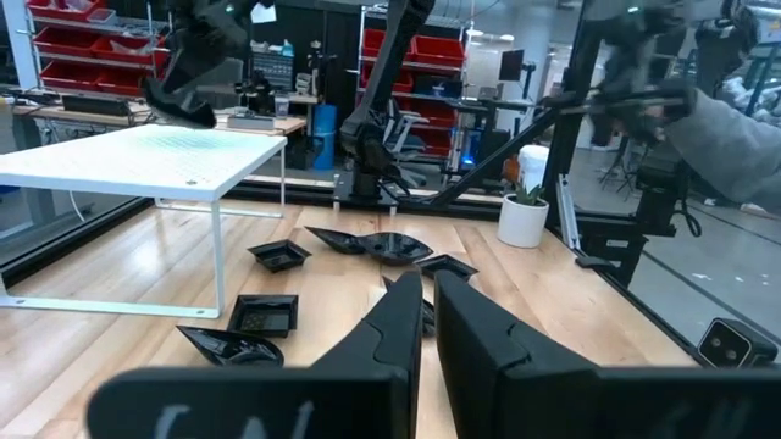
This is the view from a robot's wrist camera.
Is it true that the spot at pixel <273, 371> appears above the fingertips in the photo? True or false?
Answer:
false
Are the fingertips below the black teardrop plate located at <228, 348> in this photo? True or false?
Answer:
false
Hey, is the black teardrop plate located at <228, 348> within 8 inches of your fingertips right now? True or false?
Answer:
false
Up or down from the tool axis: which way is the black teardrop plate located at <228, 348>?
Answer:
down
